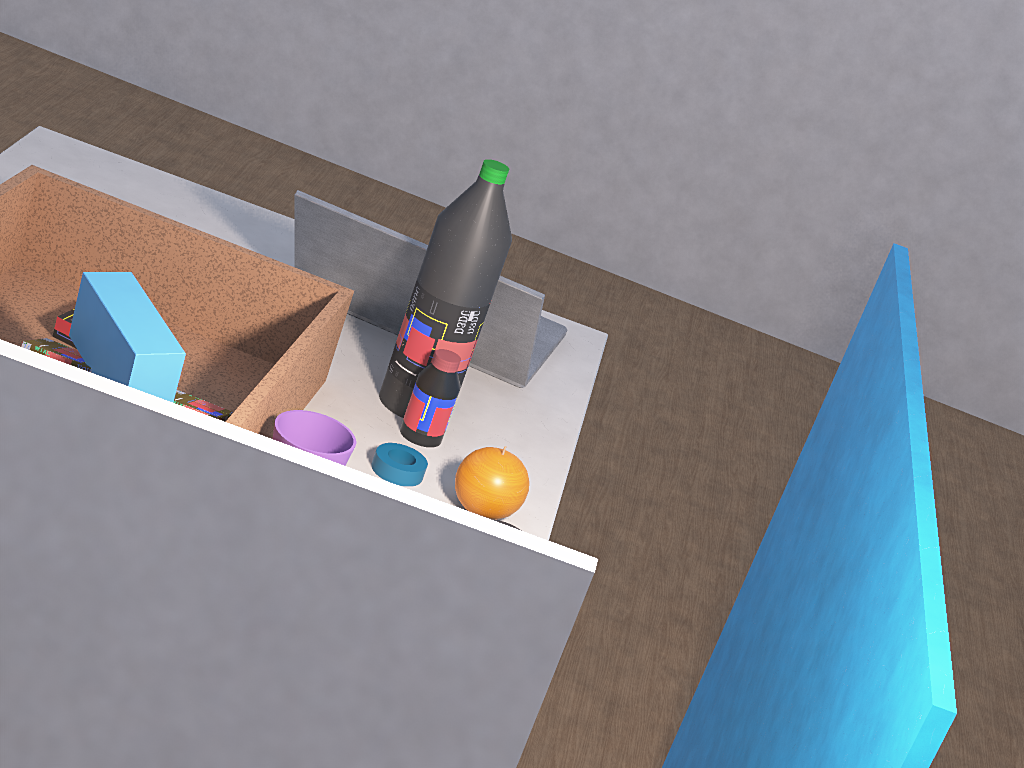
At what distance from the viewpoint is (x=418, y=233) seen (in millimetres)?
5085

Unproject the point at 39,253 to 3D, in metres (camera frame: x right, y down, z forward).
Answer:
(-0.548, -0.151, 2.258)

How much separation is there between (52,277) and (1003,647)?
8.201 feet

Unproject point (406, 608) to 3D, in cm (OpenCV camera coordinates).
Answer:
(-7.5, 15.9, 138.1)

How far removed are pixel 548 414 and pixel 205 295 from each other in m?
0.441

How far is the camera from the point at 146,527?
1387mm

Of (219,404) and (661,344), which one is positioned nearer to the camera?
(219,404)

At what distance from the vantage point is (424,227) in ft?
16.849

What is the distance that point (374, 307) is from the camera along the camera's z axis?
7.890 ft

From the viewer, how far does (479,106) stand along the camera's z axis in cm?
518.9

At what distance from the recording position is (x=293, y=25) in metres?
5.220

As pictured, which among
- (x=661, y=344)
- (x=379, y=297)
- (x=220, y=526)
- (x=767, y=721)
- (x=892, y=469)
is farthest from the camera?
(x=661, y=344)

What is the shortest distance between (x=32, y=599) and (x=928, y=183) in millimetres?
3906

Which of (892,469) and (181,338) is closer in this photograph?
(892,469)

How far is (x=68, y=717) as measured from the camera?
1.463 metres

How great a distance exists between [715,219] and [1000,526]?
112.8 cm

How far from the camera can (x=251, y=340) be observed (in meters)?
2.245

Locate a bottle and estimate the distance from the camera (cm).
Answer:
(432, 400), 216.9 cm
